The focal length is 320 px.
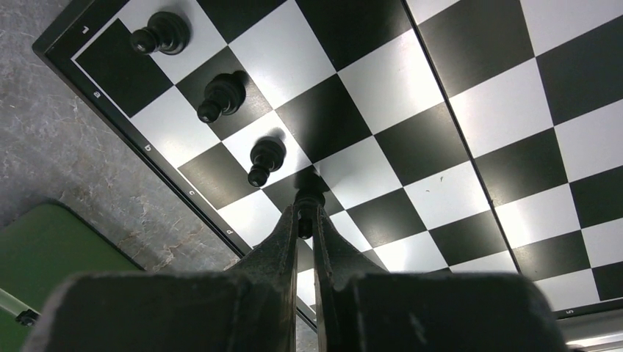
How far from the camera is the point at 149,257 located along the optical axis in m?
0.233

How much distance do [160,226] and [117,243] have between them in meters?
0.044

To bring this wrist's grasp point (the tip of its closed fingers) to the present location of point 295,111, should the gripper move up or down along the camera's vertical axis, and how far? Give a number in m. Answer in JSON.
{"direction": "up", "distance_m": 0.046}

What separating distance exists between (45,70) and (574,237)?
27.9cm

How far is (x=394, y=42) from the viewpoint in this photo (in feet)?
0.383

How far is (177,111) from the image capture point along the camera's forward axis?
144mm

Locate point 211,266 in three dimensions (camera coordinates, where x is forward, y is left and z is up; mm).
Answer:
(231, 72, -66)

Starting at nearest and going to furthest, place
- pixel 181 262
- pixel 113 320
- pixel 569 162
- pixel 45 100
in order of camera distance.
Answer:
1. pixel 113 320
2. pixel 569 162
3. pixel 45 100
4. pixel 181 262

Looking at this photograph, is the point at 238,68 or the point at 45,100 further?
the point at 45,100

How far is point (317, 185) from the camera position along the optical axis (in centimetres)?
15.7

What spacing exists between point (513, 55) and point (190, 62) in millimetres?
125

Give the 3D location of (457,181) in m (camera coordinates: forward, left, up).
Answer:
(0.146, -0.068, -0.002)

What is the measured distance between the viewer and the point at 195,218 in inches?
8.06

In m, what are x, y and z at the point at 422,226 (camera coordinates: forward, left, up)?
(0.164, -0.058, -0.026)

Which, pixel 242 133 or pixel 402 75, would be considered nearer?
pixel 402 75

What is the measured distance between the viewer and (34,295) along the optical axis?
178mm

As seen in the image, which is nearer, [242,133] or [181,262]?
[242,133]

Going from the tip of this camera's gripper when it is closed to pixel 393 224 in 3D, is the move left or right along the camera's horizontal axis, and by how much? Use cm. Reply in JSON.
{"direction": "right", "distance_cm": 4.5}

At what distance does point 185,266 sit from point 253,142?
5.38 inches

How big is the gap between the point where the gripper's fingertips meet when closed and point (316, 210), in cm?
1.4

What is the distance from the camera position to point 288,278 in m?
0.073

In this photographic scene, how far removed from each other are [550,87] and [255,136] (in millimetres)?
121

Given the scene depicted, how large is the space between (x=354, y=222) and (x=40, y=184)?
0.204 m

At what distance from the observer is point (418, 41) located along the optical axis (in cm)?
11.5

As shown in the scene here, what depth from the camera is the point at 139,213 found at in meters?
0.208

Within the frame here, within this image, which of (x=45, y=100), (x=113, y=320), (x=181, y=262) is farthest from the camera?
(x=181, y=262)

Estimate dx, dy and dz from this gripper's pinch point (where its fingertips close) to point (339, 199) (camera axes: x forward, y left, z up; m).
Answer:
(0.011, -0.017, 0.006)
